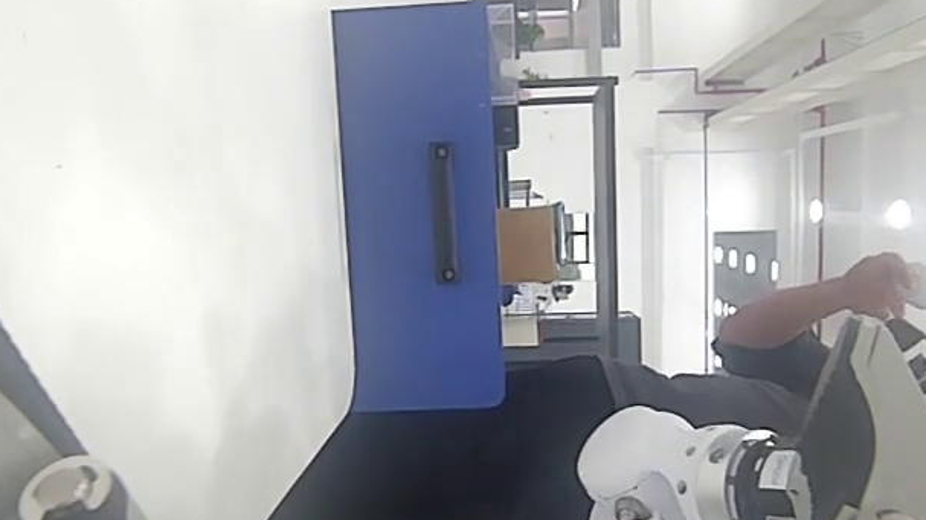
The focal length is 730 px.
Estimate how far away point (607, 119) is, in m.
2.040
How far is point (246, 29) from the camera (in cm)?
48.1
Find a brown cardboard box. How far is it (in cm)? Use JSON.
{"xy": [525, 235], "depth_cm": 81.2}
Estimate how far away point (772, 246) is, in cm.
760.0
